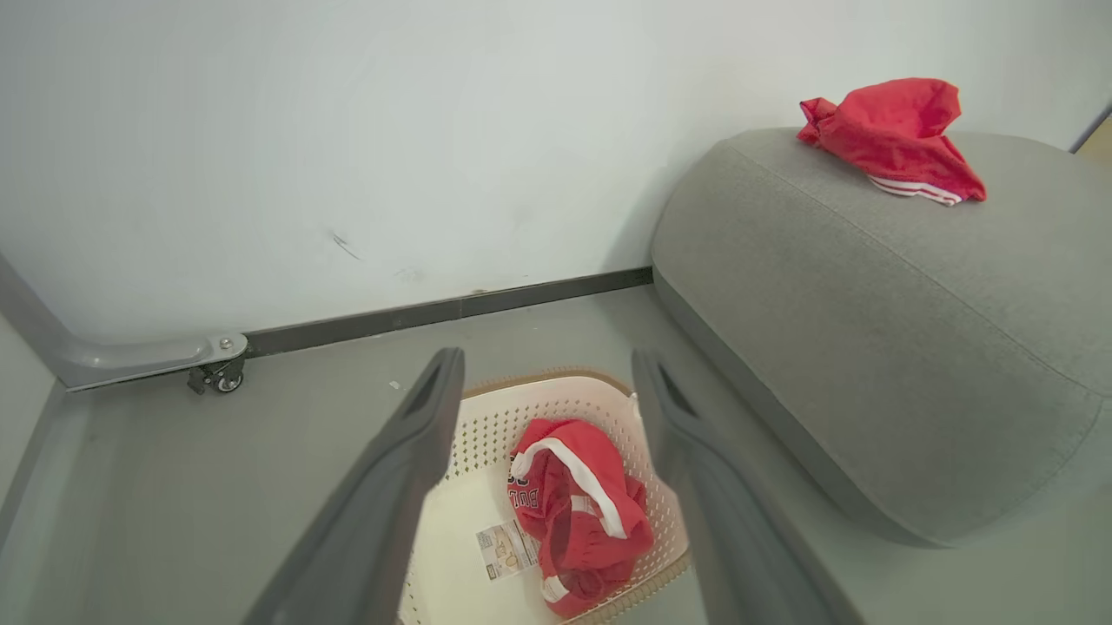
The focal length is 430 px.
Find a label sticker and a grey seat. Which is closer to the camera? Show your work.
Label sticker: pixel (507, 545), depth ≈ 47.4 cm
Grey seat: pixel (897, 318), depth ≈ 42.2 cm
Depths: 42.2 < 47.4
Closer: grey seat
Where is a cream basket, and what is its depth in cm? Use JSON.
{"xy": [449, 593], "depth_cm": 43.3}
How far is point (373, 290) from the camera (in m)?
0.64
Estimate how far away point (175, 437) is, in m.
0.52
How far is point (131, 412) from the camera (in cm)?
53.1
